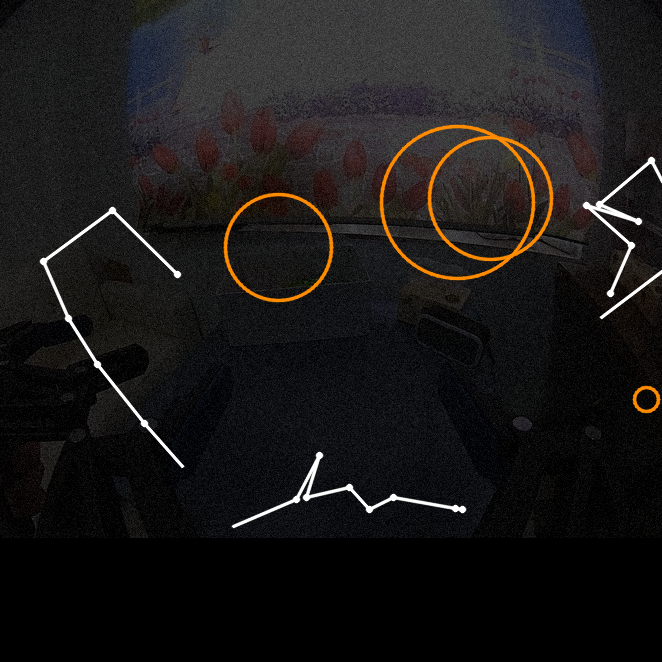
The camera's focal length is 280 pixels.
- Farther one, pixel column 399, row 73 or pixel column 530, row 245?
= pixel column 530, row 245
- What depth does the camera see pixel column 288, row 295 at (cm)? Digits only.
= 49.3
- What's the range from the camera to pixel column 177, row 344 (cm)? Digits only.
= 94.7
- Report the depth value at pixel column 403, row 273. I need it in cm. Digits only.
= 73.2
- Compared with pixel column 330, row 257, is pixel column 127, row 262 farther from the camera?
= yes
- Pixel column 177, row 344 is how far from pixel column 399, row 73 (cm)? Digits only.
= 112.8
